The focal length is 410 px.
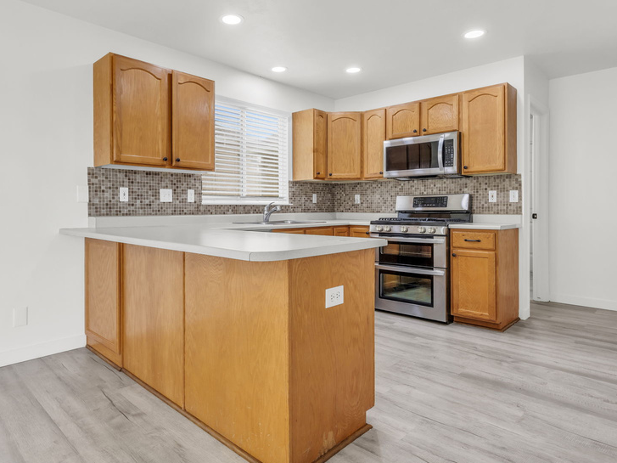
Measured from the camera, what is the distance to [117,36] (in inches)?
121

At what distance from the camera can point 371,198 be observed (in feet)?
17.2

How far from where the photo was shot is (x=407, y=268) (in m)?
4.11

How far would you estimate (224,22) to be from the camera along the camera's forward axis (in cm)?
300

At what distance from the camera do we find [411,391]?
2.43 meters

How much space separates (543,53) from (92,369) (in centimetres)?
458

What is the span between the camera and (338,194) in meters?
5.59

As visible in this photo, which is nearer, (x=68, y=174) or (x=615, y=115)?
(x=68, y=174)

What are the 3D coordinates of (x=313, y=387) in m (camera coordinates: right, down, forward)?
(0.01, 0.62, 1.65)

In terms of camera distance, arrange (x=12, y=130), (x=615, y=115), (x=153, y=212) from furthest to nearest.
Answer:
(x=615, y=115) > (x=153, y=212) > (x=12, y=130)

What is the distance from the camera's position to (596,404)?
2375mm

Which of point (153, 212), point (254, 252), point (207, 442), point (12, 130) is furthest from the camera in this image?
point (153, 212)

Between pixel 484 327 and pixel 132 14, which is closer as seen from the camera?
pixel 132 14

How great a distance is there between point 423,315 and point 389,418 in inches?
80.4

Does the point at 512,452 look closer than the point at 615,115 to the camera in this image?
Yes

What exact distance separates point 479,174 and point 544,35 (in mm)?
1290

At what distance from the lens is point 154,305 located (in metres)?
2.17

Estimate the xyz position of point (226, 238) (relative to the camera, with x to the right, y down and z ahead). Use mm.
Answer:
(-414, 32, 1984)

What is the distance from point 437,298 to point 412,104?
6.63 feet

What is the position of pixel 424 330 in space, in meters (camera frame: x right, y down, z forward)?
(0.99, 0.85, 3.73)

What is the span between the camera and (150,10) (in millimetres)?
2754

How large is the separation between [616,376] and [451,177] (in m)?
2.32

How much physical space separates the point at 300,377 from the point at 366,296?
551 millimetres
